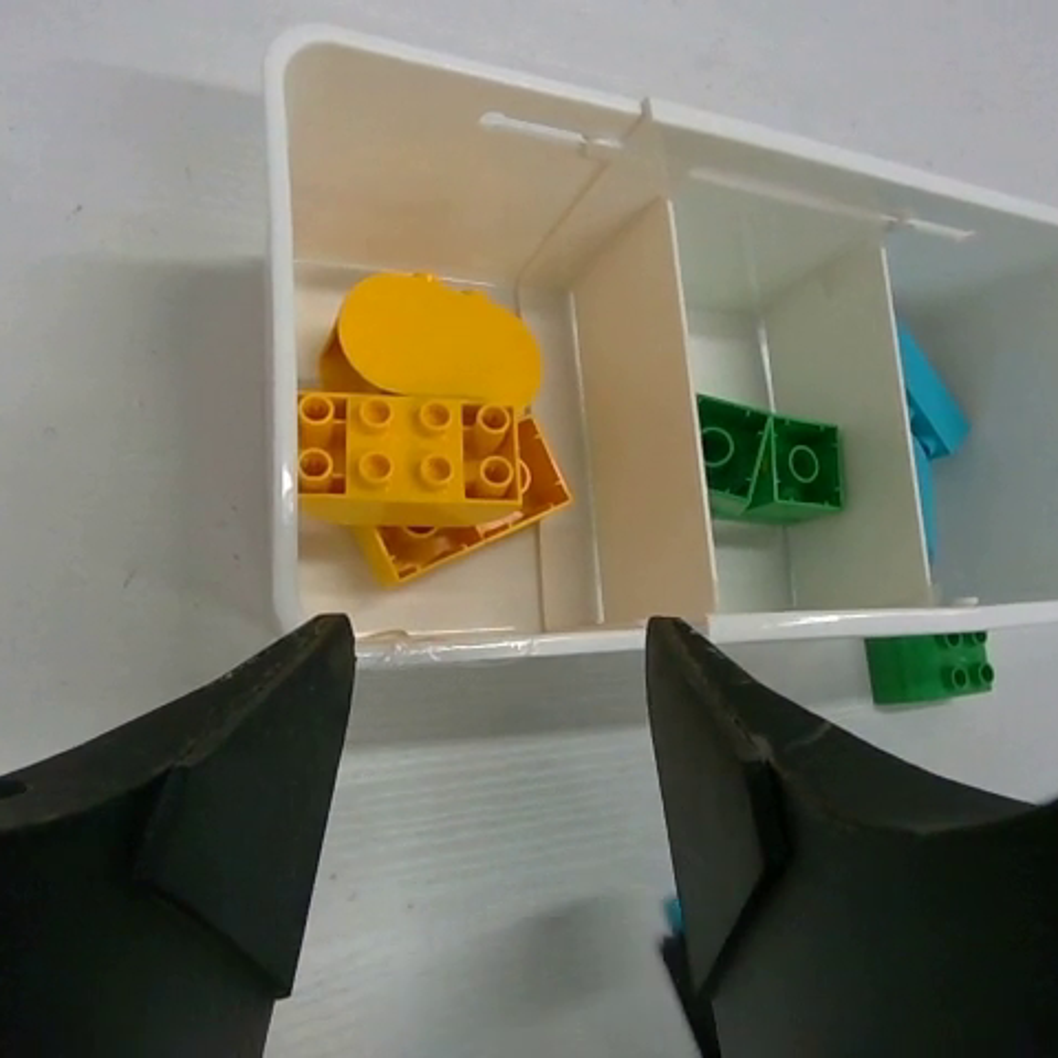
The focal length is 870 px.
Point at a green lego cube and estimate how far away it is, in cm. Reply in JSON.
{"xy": [909, 666], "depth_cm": 33.9}
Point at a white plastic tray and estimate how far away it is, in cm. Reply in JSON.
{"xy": [543, 192], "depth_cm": 25.1}
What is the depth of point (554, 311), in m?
0.305
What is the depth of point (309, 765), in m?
0.123
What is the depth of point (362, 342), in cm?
24.2
